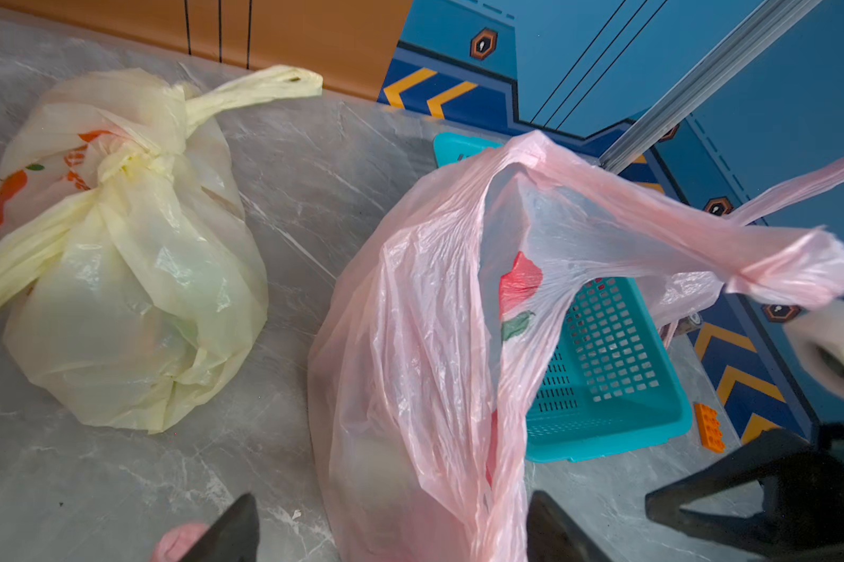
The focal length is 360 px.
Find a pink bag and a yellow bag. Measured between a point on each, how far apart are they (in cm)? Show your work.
Pink bag: pixel (466, 276), depth ~ 18.2 cm
Yellow bag: pixel (136, 322), depth ~ 22.9 cm
Gap in the image plane ~ 20.4 cm
Depth gap = 22.9 - 18.2 = 4.7 cm
Total distance = sqrt(gap in the image plane**2 + depth gap**2) = sqrt(20.4**2 + 4.7**2) = 20.9 cm
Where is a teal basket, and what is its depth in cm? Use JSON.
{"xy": [611, 404], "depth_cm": 45.0}
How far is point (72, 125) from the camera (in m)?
0.224
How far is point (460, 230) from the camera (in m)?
0.186
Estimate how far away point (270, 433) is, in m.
0.316
